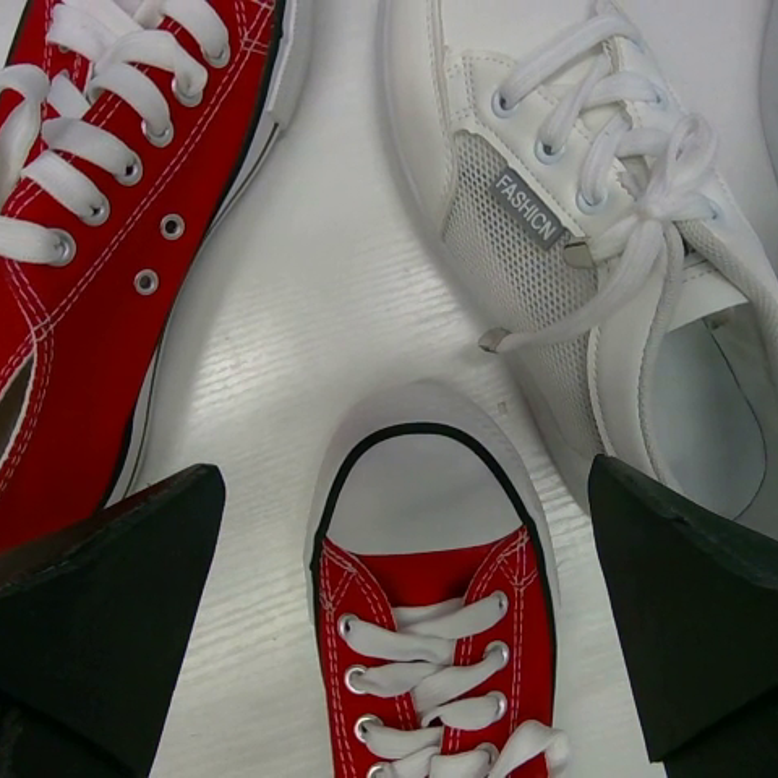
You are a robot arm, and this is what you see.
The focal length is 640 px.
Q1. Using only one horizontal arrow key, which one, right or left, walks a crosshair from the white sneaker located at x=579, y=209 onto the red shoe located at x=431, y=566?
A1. left

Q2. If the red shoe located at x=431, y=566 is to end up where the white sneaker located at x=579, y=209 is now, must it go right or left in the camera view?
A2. right

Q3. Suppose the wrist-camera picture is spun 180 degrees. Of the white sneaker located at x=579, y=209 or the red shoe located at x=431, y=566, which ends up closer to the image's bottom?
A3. the white sneaker

